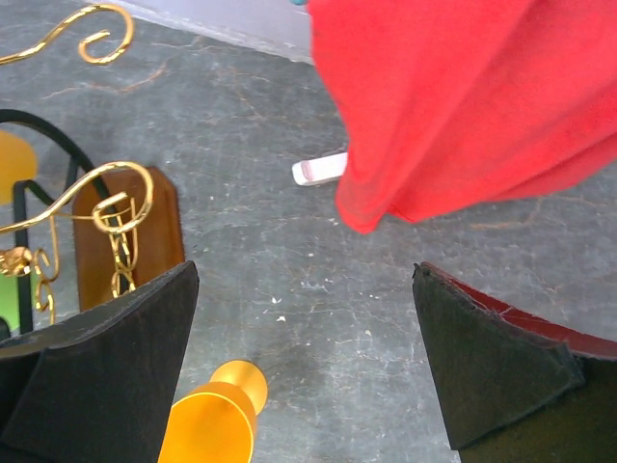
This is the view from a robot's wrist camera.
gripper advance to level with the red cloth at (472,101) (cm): 13.9
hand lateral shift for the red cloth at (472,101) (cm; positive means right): 11.0
